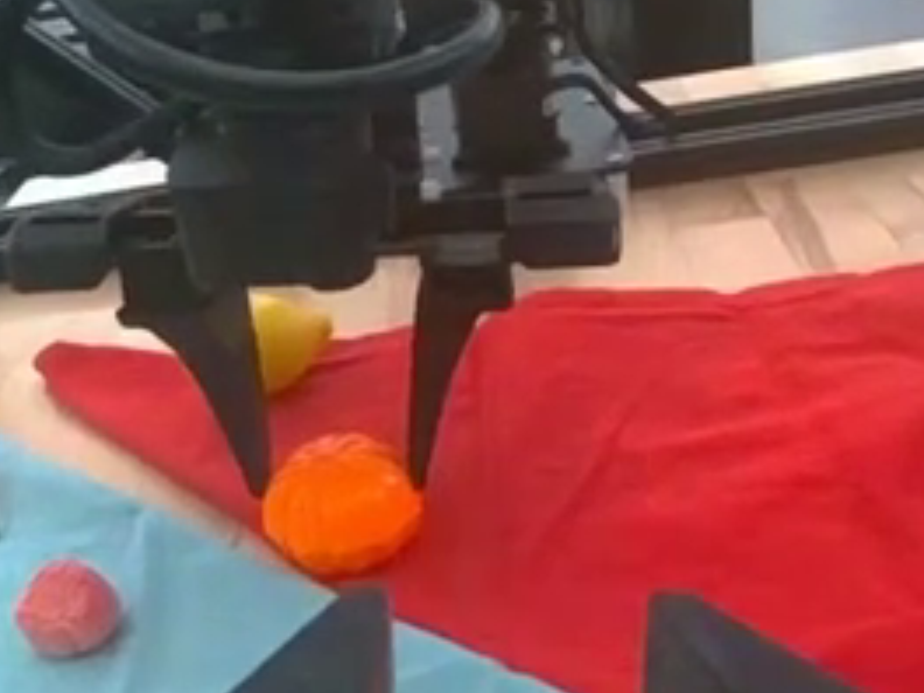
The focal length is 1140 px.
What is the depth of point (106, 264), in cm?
35.6
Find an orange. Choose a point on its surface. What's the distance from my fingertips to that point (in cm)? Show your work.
Where the fingertips would meet: at (529, 661), depth ≈ 10.9 cm
Orange: at (341, 509), depth ≈ 37.2 cm
Ahead = object depth − fingertip depth = 37.2 − 10.9 = 26.3 cm
Right of the fingertips ≈ -3.6 cm
Down from the fingertips ≈ -0.5 cm
Distance = √(ahead² + right² + down²) = √(26.3² + (-3.6)² + (-0.5)²) = 26.5 cm
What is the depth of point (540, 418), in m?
0.430
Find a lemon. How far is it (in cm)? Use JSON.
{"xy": [288, 323], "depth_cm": 47.4}
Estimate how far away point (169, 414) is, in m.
0.480
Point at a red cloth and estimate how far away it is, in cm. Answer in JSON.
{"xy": [824, 453], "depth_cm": 38.3}
